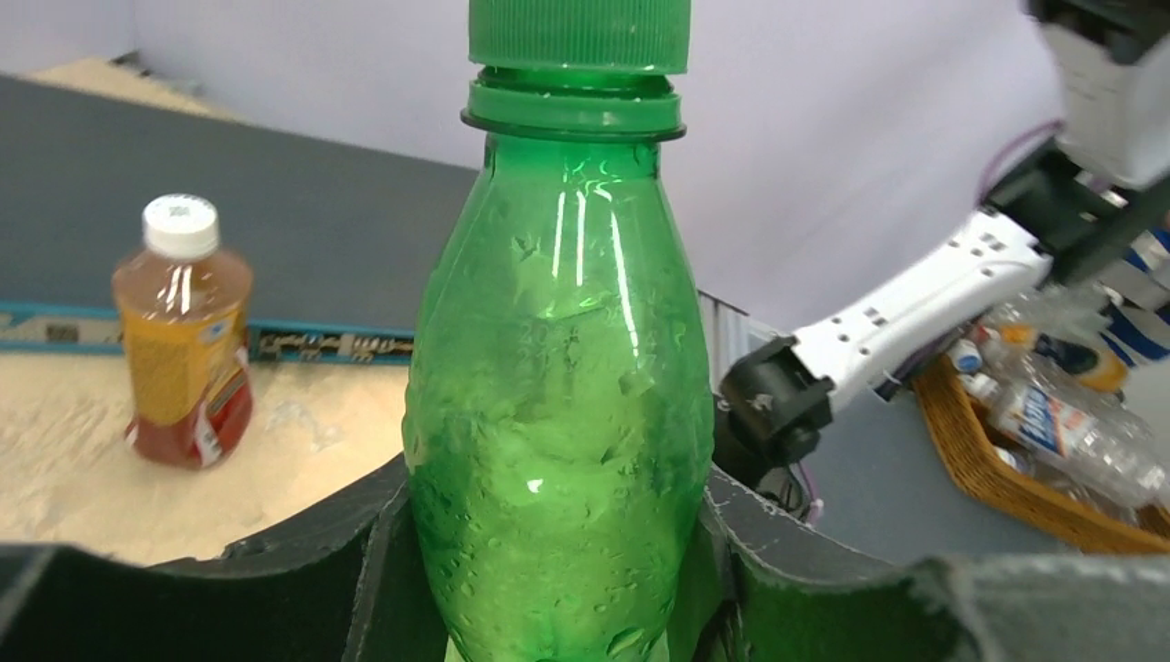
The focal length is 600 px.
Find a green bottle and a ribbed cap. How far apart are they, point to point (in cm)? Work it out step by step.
Green bottle: pixel (558, 421), depth ≈ 8.1 cm
Ribbed cap: pixel (587, 35), depth ≈ 7.1 cm
Difference in the image plane ≈ 4.8 cm
Depth difference = 8.1 − 7.1 = 1.0 cm
Distance = √(difference in the image plane² + depth difference²) = √(4.8² + 1.0²) = 4.9 cm
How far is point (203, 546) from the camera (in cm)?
35.6
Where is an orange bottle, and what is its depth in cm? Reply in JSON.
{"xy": [184, 282], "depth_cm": 30.3}
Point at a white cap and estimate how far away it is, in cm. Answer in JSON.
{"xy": [181, 219], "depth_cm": 29.3}
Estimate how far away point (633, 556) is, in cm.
8.9
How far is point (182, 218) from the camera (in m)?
0.293
